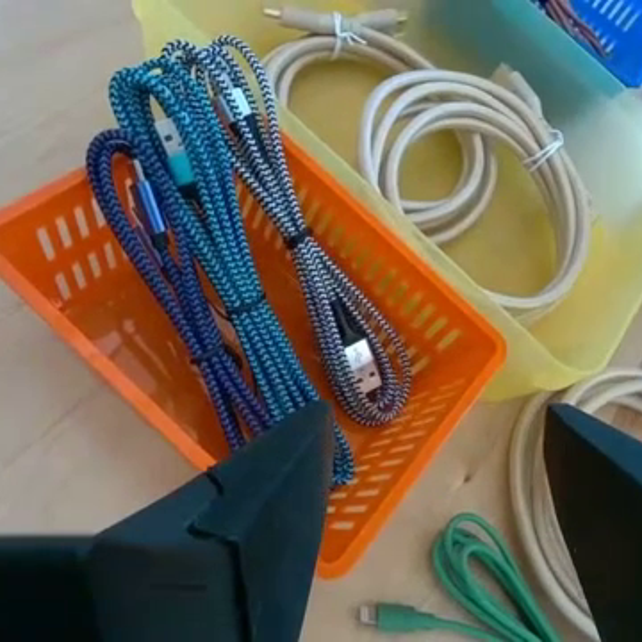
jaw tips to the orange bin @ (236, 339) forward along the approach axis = 10.7 cm
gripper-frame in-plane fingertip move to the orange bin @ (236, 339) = 6.6 cm left / 2.4 cm down
